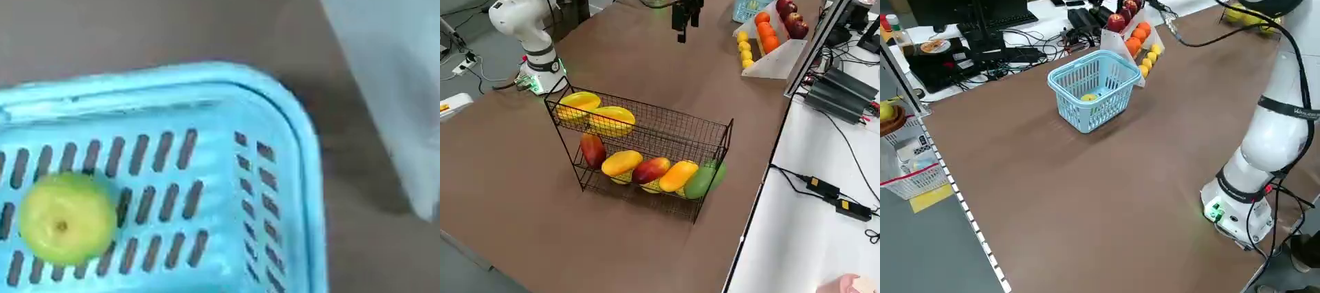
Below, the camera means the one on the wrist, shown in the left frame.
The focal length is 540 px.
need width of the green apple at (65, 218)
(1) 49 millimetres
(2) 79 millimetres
2

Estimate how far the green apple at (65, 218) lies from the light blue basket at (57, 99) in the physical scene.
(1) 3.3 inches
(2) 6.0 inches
2

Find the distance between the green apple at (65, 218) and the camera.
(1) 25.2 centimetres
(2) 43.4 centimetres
2

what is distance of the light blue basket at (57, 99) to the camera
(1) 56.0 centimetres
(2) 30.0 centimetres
2

